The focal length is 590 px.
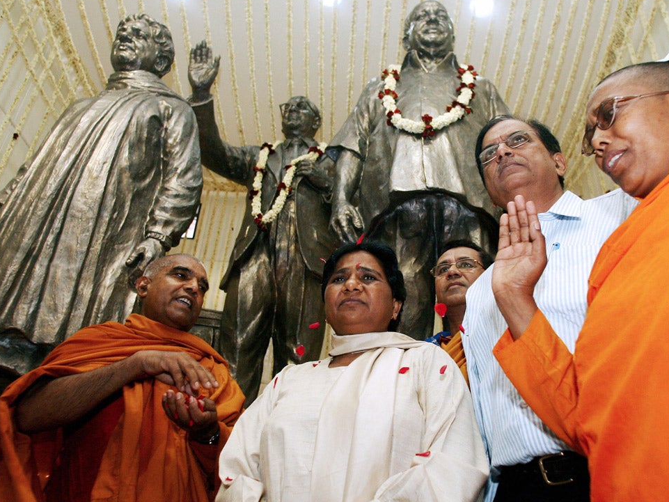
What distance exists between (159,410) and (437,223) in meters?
1.55

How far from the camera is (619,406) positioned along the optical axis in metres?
0.85

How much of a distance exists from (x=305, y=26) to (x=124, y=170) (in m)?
2.62

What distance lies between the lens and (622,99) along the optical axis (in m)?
1.30

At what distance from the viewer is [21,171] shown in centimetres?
291

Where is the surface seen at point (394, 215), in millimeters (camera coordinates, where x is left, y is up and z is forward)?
(-291, 172, 2860)

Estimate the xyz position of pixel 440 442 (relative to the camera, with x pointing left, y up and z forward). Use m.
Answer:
(-0.23, -0.41, 1.27)

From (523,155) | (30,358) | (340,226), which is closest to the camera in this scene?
(523,155)

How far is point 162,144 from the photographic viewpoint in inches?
126

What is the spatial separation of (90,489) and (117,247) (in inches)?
48.7

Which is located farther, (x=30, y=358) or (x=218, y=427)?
(x=30, y=358)

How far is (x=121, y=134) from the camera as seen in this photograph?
2996 millimetres

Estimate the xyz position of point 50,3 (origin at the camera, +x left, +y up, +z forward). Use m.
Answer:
(2.31, 2.01, 4.83)

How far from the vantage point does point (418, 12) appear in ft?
11.2

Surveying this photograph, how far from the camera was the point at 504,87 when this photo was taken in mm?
4979

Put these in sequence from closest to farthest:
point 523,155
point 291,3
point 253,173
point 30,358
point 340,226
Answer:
point 523,155 < point 30,358 < point 340,226 < point 253,173 < point 291,3

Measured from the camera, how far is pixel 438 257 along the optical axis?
2.82 m

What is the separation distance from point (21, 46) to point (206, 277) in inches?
118

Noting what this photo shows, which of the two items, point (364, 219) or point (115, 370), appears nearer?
point (115, 370)

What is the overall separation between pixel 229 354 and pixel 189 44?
292 cm

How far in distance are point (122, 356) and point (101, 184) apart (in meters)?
1.08

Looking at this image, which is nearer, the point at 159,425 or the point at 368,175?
the point at 159,425

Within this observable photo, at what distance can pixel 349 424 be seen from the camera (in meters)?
1.37
